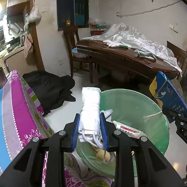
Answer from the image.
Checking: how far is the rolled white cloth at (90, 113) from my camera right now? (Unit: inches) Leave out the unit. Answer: 4.3
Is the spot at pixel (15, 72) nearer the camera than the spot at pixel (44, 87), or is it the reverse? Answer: spot at pixel (15, 72)
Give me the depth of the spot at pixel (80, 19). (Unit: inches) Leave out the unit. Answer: 50.3
